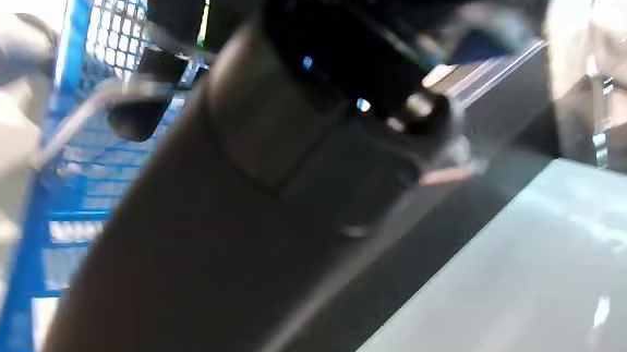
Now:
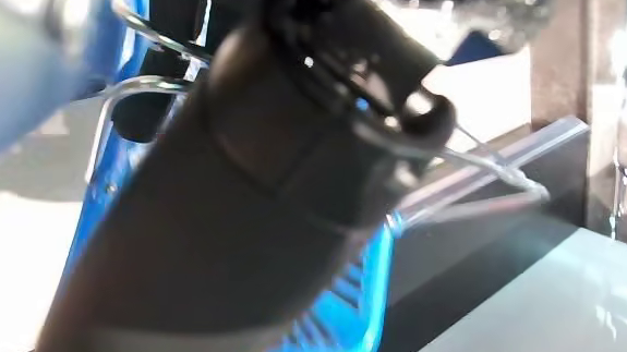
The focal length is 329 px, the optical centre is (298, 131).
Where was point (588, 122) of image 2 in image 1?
[545, 37]
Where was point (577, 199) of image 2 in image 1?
[545, 129]
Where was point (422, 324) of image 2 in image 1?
[365, 311]
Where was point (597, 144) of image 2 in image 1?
[561, 58]
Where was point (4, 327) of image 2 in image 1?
out of view
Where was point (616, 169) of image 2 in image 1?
[592, 81]
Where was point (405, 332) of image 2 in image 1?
[345, 325]
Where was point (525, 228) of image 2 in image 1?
[477, 179]
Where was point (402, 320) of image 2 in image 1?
[338, 315]
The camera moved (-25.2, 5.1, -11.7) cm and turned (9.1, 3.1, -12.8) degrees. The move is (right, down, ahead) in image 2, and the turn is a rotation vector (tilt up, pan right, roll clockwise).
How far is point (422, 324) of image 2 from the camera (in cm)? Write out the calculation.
Same point in image 1: (365, 311)
Lens distortion: small
Corrected for the turn = (365, 311) rotated by (-9.1, -3.1, 12.8) degrees = (301, 394)
Disparity in x = 301 − 422 = -121 px
Pixels from centre = 301 − 298 = 3 px
Depth = (focal length × move right − pixels from centre × move ahead) ÷ disparity = (329 × (-25.2) − 3 × (-11.7)) ÷ (-121) = (-8290.8 − (-35.1)) ÷ (-121) = -8255.7 ÷ (-121) = 68.2 cm
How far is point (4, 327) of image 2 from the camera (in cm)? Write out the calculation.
Same point in image 1: out of view, so can't triangulate
Estimated depth ≈ 47.1 cm
